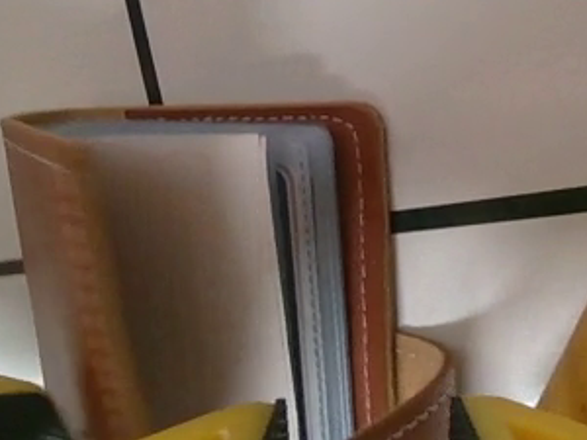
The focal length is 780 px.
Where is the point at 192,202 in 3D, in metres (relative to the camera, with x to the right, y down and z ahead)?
(-0.018, -0.003, 0.139)

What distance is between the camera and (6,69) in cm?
18.1

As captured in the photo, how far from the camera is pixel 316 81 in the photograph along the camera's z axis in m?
0.134

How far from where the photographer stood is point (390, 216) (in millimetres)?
132

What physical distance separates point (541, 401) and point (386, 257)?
3.6cm

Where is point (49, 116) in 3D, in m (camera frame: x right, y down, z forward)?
(-0.052, -0.023, 0.170)

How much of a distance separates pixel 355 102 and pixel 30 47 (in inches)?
3.30

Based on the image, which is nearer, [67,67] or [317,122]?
[317,122]

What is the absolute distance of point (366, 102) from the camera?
0.130 metres

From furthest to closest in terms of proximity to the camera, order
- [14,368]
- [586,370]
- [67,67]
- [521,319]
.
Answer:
1. [14,368]
2. [67,67]
3. [521,319]
4. [586,370]

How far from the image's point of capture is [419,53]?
12.2 cm

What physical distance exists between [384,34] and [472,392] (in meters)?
0.062

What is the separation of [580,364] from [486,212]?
31 millimetres

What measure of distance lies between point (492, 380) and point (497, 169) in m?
0.036

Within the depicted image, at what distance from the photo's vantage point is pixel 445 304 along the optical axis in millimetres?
130

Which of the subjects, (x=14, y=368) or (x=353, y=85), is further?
(x=14, y=368)

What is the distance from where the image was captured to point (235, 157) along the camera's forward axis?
0.133 metres

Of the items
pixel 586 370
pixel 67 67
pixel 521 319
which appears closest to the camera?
pixel 586 370

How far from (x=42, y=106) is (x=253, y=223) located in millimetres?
70

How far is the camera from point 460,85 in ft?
0.391

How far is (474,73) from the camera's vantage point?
4.63 inches

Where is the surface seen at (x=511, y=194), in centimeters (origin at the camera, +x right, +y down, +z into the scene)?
(3.4, -0.4, 11.9)

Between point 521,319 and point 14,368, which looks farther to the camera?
point 14,368
